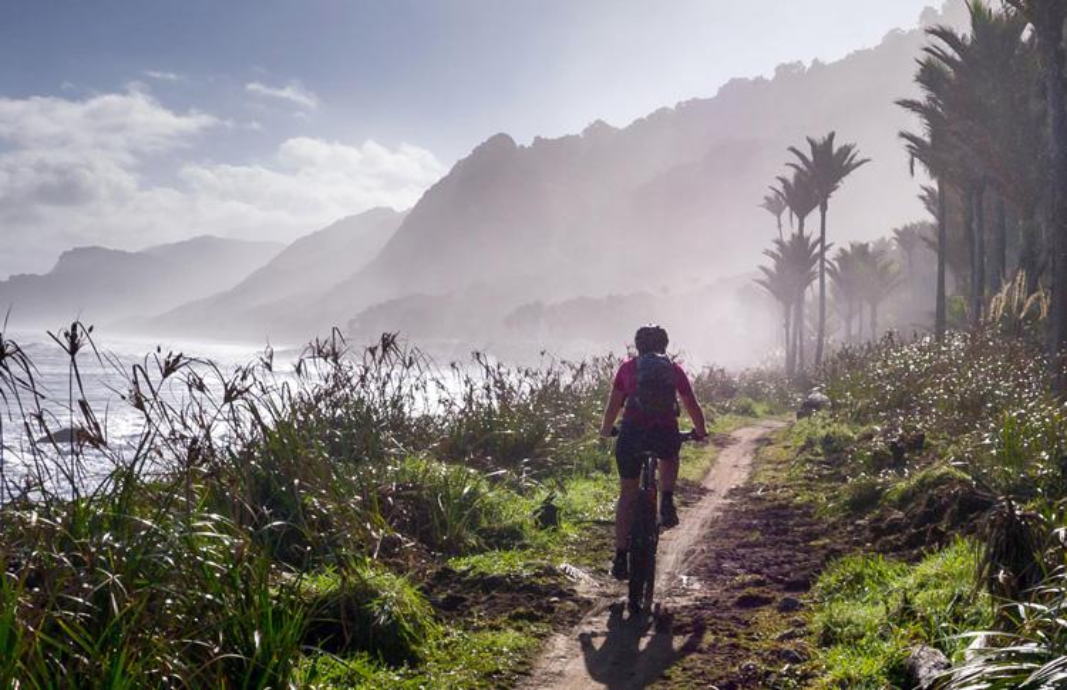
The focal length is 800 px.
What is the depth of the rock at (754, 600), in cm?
604.7
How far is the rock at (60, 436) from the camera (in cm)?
406.2
